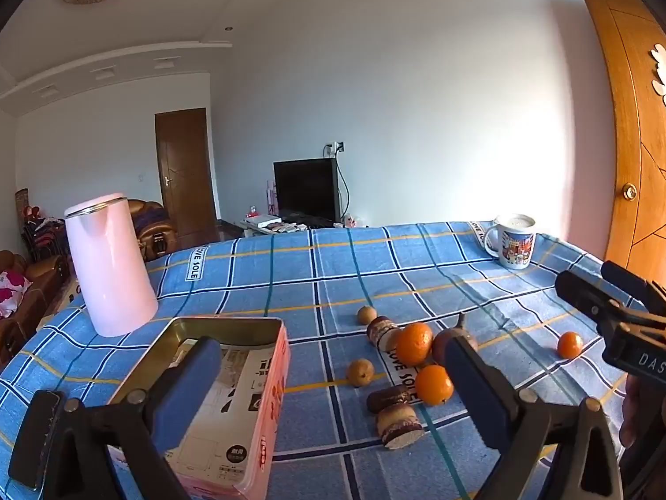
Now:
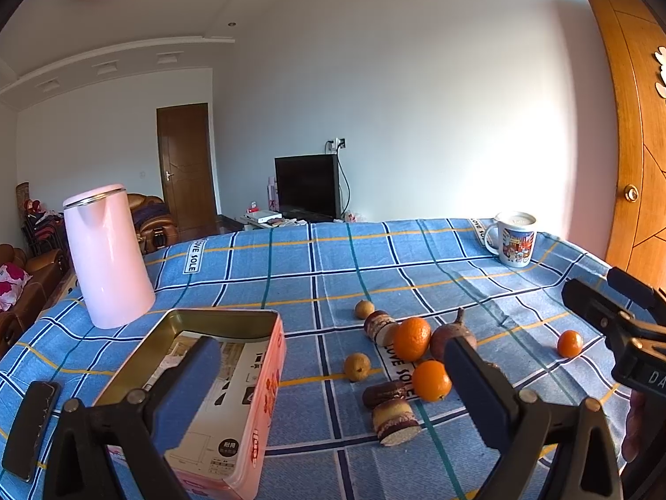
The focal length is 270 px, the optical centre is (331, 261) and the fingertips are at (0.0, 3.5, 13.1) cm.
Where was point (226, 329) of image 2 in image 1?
[230, 336]
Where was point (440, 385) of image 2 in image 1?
[442, 389]
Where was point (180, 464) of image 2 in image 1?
[188, 471]
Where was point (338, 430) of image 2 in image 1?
[343, 434]
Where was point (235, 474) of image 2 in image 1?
[245, 480]
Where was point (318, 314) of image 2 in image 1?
[321, 320]
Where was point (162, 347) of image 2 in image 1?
[167, 355]
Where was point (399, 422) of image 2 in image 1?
[403, 426]
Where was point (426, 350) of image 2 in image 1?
[428, 354]
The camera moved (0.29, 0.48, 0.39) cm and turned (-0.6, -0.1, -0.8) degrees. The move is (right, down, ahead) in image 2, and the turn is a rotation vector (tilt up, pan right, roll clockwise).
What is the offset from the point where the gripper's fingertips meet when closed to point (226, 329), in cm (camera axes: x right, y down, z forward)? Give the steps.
In image 1: (230, 336)
Lens distortion: small
Corrected for the turn = (230, 336) rotated by (0.6, 0.1, 0.8) degrees = (230, 332)
Parallax in x = 230 − 226 = 4 px, too small to triangulate
Depth by eye ≈ 30.2 cm
Right of the camera ≈ -12.7 cm
Down from the camera ≈ 8.2 cm
Offset = (right, down, depth) − fingertips = (-12.7, 8.2, 30.2) − (0.0, 3.5, 13.1) = (-12.7, 4.7, 17.1) cm
Would the fingertips close on that exact spot? no
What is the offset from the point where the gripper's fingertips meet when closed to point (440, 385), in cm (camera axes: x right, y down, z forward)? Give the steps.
In image 1: (442, 389)
Lens distortion: too large to triangulate
Depth by eye ≈ 20.1 cm
Right of the camera ≈ 9.4 cm
Down from the camera ≈ 10.6 cm
Offset = (right, down, depth) − fingertips = (9.4, 10.6, 20.1) − (0.0, 3.5, 13.1) = (9.4, 7.1, 7.0) cm
Would the fingertips close on that exact spot? no
